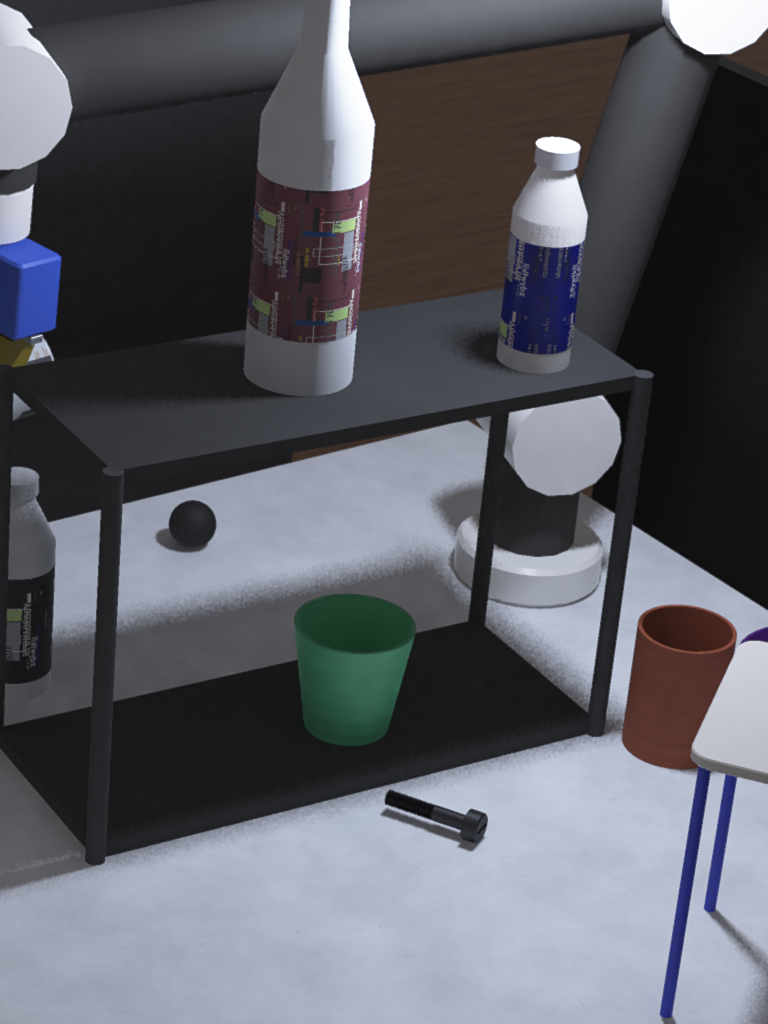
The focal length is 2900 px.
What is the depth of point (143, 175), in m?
2.701
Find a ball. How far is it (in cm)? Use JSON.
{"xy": [192, 524], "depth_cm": 239.5}
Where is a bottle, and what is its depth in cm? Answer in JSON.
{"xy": [29, 591], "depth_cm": 214.0}
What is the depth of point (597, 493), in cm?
284.9
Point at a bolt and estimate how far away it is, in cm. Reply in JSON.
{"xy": [442, 815], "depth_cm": 206.2}
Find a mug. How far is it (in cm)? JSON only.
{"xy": [674, 681], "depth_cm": 213.9}
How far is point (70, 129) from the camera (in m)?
2.630
